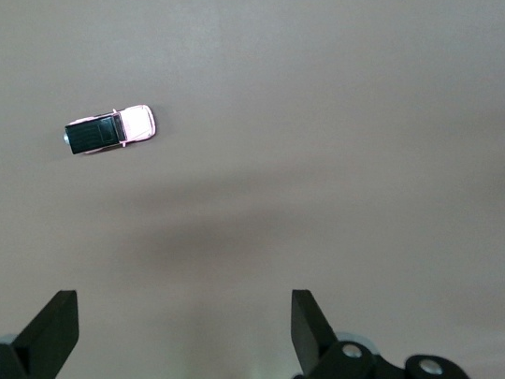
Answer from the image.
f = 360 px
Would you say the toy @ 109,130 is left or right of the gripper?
left
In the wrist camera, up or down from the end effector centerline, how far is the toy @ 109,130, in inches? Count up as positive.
2.8
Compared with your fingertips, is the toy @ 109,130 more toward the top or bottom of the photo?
top
